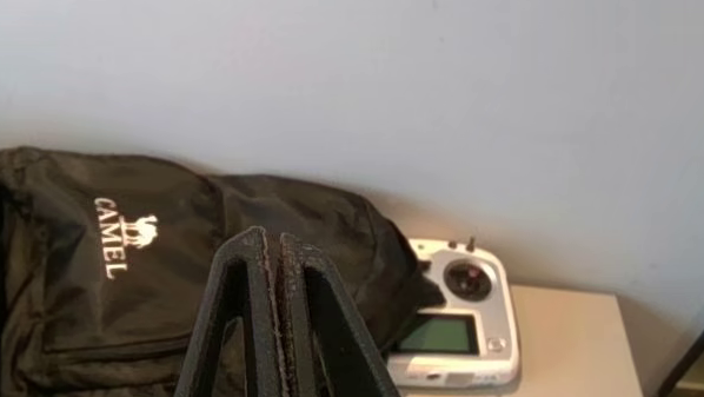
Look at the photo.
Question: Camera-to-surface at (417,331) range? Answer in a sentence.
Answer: The z-distance from the camera to the surface at (417,331) is 724 mm.

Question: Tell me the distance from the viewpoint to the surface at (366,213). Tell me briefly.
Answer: The surface at (366,213) is at a depth of 724 mm.

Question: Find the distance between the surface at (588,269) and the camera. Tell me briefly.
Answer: The depth of the surface at (588,269) is 850 mm.

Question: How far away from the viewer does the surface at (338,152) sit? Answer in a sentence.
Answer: In this image, the depth of the surface at (338,152) is roughly 738 mm.

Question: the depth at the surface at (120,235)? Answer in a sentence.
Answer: The distance from the camera to the surface at (120,235) comes out to 638 mm.

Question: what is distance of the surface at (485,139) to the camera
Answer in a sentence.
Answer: Relative to the camera, the surface at (485,139) sits at a depth of 732 mm.

